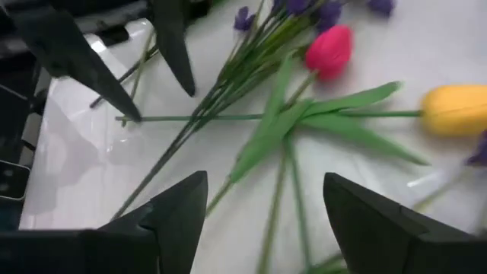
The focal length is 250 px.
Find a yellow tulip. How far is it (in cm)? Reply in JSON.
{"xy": [453, 103], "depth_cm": 15.5}
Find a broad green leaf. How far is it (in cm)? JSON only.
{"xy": [369, 96], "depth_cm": 19.3}
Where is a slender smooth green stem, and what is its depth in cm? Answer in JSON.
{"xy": [268, 236], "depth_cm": 18.1}
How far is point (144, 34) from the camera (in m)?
0.354
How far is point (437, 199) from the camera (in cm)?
15.8
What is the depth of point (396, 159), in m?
0.176
